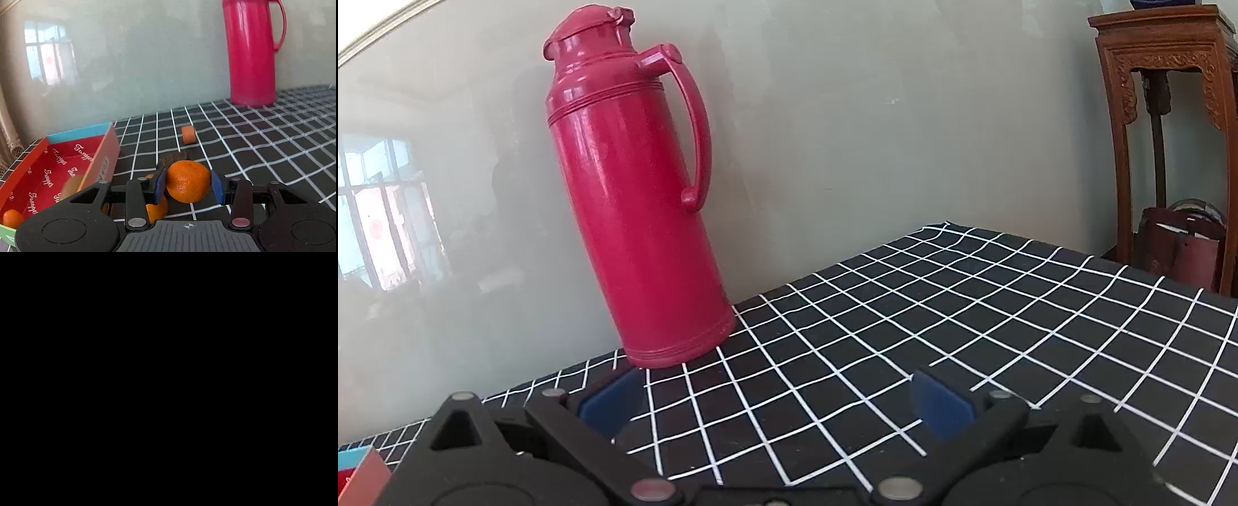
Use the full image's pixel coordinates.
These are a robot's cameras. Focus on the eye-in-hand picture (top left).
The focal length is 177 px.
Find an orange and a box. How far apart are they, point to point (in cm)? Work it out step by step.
Orange: at (188, 182), depth ≈ 12.5 cm
Box: at (104, 151), depth ≈ 23.1 cm
Gap in the image plane ≈ 12.1 cm
Depth gap = 23.1 - 12.5 = 10.6 cm
Total distance = √(gap in the image plane² + depth gap²) = √(12.1² + 10.6²) = 16.1 cm
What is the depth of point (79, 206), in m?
0.06
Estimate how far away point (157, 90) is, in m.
0.50
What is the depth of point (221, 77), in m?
0.52
